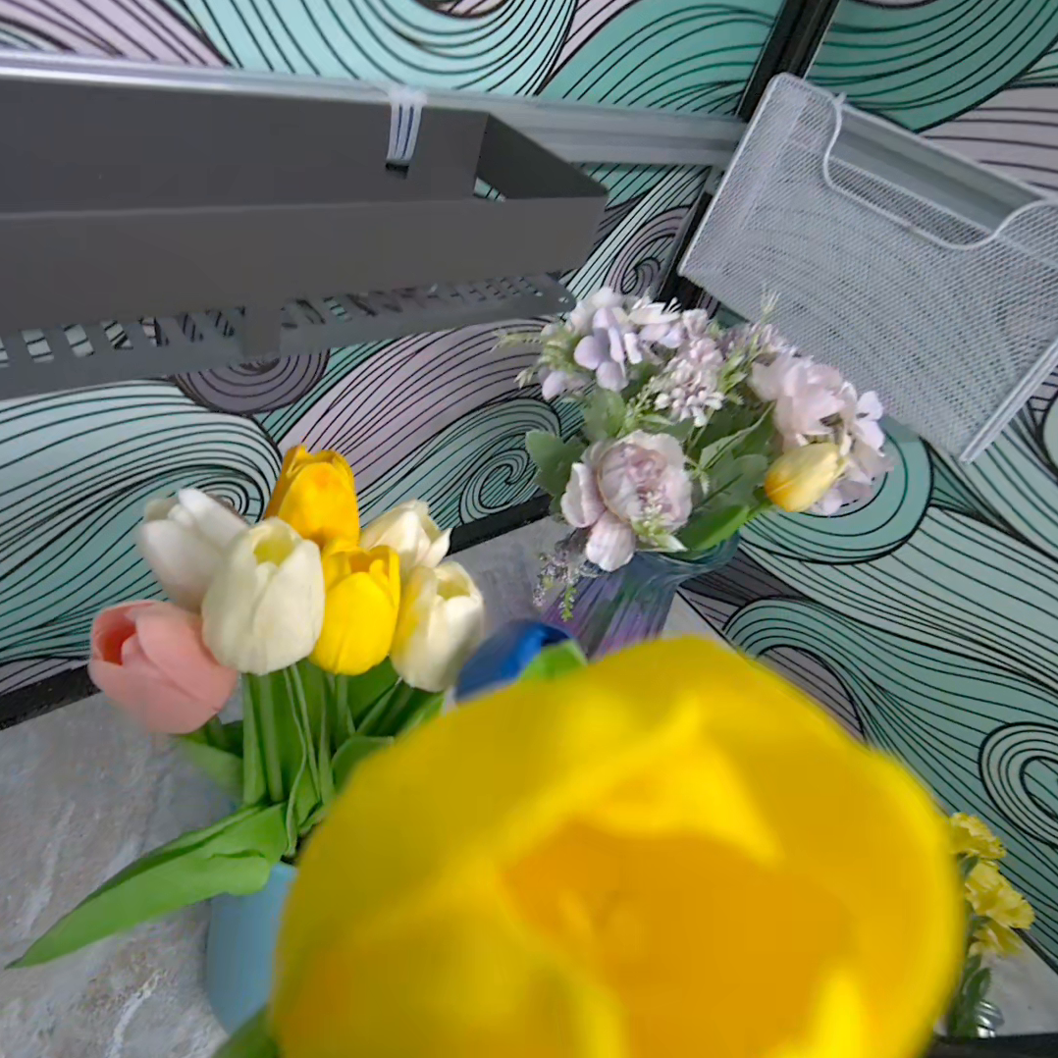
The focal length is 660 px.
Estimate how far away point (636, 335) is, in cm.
40.5
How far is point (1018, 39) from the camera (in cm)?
45.6
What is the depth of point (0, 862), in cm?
42.1
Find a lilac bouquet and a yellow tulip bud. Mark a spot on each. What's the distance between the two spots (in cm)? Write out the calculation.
Lilac bouquet: at (727, 428), depth ≈ 42.6 cm
Yellow tulip bud: at (806, 469), depth ≈ 38.8 cm
Difference across the image ≈ 4.1 cm
Depth difference = 42.6 − 38.8 = 3.8 cm
Distance = √(difference across the image² + depth difference²) = √(4.1² + 3.8²) = 5.6 cm
